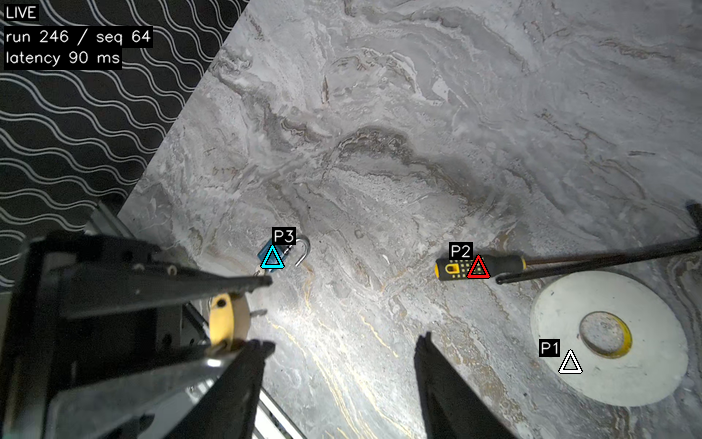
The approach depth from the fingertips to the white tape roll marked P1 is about 9.7 cm.
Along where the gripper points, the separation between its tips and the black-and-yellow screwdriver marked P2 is 16.1 cm.
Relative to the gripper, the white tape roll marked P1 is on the right.
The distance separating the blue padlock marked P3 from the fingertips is 29.8 cm.
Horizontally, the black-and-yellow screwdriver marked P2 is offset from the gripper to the right.
